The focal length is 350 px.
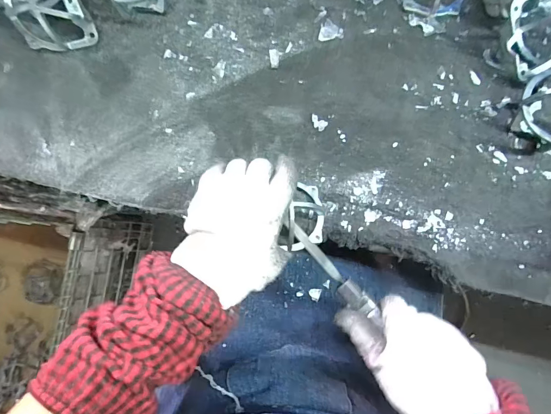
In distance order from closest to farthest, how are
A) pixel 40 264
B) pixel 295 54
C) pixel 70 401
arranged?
pixel 70 401 → pixel 295 54 → pixel 40 264

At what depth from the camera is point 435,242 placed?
386mm

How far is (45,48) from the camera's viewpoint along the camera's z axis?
43.3 centimetres

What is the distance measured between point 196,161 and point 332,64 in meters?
0.194

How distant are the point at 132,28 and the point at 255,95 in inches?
6.37

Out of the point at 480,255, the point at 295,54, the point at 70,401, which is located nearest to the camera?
the point at 70,401

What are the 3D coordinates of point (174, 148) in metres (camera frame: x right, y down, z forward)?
(-0.115, -0.067, 0.425)

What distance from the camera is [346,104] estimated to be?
0.411 m

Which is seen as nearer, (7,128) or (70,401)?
(70,401)

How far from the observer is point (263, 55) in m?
0.423

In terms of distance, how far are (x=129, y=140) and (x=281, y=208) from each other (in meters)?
0.213

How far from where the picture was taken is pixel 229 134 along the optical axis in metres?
0.423

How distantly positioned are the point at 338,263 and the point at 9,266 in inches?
38.69

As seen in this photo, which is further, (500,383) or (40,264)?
(40,264)

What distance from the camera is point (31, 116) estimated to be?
437 millimetres

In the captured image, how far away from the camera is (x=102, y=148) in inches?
17.12

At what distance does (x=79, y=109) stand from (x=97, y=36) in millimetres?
86

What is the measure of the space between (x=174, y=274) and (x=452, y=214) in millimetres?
304

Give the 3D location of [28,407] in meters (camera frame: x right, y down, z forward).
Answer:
(-0.191, 0.157, 0.285)

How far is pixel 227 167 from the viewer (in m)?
0.357

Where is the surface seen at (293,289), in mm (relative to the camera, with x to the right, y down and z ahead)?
(25, 109, 461)

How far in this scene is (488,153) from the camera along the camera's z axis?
39.0 cm
